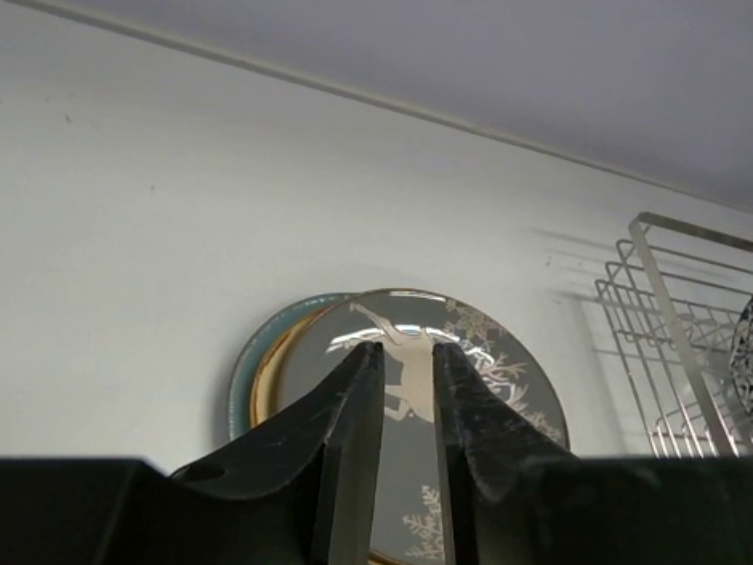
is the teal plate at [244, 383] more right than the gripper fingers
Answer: Nope.
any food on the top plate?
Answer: No, there's no food visible on it.
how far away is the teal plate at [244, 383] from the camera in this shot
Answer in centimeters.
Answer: 40.3 centimeters.
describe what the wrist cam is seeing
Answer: A few overlapping plates sit on a white surface, the top one grey with a pale animal and snowflake design. A metal wire rack is at the right with something patterned partly visible in it. The black gripper fingers are in the foreground, in front of the plates.
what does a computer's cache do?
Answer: It keeps frequently used data somewhere fast so it can be fetched more quickly.
